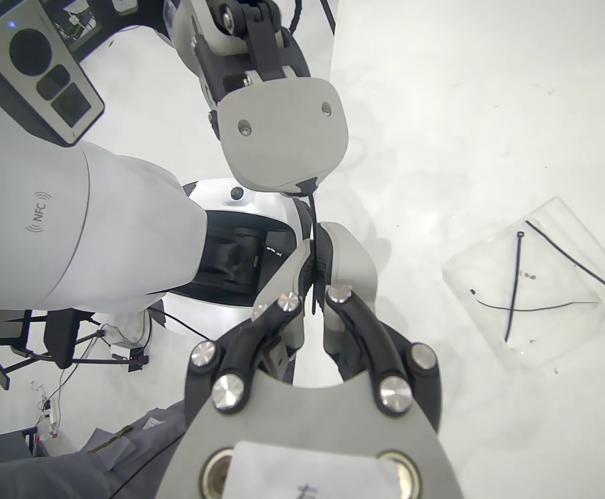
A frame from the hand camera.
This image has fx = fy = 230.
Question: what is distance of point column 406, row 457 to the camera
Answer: The camera is separated from point column 406, row 457 by 1.9 in.

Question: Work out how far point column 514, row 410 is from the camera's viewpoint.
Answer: The camera sees point column 514, row 410 at a depth of 6.5 in.

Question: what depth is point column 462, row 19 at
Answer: The estimated depth of point column 462, row 19 from the camera is 9.8 in.

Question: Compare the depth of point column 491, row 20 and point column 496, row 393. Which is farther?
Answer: Comparing point column 496, row 393 and point column 491, row 20, the more distant object is point column 491, row 20.

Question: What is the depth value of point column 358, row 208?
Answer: From the viewpoint of this photo, point column 358, row 208 is 10.0 in away.

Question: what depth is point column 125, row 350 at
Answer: Judging by eye, point column 125, row 350 is 47.3 in from the camera.

